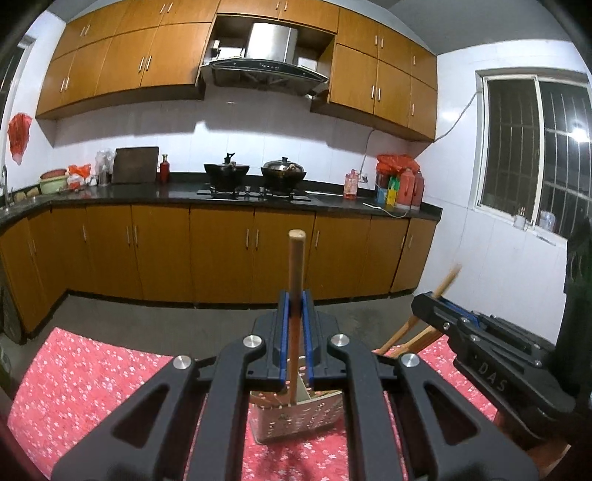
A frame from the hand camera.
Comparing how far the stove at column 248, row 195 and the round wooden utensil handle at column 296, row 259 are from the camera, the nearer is the round wooden utensil handle.
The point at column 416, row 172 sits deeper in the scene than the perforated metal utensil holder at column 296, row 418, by 1.6 m.
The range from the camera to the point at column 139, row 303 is 1.3 m.
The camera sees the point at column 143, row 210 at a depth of 1.1 m.
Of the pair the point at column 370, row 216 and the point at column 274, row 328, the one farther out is the point at column 370, row 216.
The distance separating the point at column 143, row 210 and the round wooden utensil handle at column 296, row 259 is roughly 1.4 m.
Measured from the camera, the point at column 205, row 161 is 1.6 m away.
